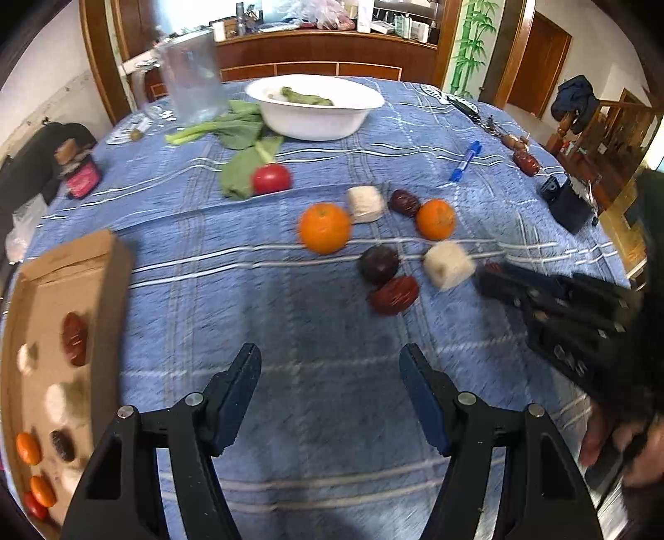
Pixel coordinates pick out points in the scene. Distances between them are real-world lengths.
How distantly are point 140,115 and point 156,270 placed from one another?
426mm

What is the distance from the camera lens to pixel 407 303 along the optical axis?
0.484 ft

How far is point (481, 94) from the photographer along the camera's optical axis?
672 millimetres

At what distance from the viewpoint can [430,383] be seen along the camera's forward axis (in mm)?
81

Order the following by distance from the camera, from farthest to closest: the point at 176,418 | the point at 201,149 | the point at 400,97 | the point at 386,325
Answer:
the point at 400,97
the point at 201,149
the point at 386,325
the point at 176,418

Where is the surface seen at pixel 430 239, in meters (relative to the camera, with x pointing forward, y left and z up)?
(0.185, -0.077, 0.031)

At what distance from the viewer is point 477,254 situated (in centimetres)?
18.3

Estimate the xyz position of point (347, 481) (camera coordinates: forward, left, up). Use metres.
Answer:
(0.107, -0.009, -0.110)

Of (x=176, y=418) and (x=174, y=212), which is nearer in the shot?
(x=176, y=418)

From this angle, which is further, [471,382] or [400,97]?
[400,97]

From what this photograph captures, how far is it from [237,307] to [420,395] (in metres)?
0.120

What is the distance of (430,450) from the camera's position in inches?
4.54

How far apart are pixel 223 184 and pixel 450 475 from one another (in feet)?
0.818

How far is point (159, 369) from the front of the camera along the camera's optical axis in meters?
0.131

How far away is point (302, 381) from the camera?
0.135 m

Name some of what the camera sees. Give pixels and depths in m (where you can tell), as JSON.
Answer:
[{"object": "pink-labelled jar", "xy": [81, 177]}, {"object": "white bowl", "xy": [315, 108], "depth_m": 0.193}, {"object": "cardboard tray", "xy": [103, 266]}, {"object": "clear jug", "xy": [191, 79]}]

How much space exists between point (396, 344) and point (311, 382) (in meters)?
0.056

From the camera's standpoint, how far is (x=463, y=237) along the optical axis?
0.191 m
